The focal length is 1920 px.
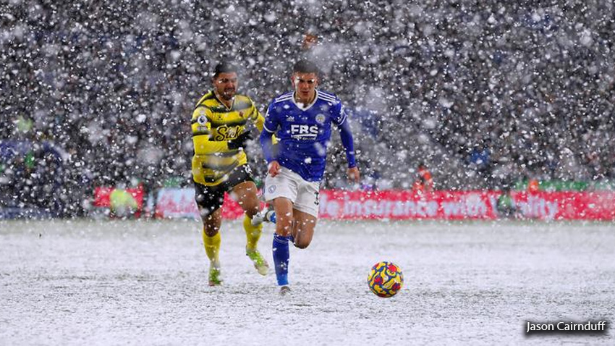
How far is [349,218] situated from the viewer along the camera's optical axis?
135 ft

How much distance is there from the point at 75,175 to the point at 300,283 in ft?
83.2

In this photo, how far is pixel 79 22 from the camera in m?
48.4

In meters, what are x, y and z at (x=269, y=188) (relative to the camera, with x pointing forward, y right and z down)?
(15.84, -0.31, 0.13)

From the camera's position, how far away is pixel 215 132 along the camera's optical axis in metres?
16.9

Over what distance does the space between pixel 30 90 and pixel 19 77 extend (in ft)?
1.66

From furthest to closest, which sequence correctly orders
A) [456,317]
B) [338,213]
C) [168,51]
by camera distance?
[168,51], [338,213], [456,317]

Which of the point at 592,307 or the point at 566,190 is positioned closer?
the point at 592,307

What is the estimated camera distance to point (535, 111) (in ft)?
165

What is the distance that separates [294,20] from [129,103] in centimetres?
557

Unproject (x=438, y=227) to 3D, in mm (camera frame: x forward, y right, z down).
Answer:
(37125, 2535, 1054)

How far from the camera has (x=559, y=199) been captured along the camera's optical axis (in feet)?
139

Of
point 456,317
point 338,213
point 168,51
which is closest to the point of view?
point 456,317

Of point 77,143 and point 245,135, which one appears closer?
point 245,135

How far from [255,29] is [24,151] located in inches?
385

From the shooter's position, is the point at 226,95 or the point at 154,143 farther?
the point at 154,143

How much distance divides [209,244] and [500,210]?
83.8ft

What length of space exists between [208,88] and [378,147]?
14.7 feet

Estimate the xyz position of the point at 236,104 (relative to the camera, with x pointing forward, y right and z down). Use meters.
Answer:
(17.02, -0.63, -0.60)

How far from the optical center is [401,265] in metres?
21.7

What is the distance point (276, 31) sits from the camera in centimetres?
5016

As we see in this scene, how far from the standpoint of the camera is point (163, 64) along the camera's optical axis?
160 ft

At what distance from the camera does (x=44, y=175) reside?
4237 cm
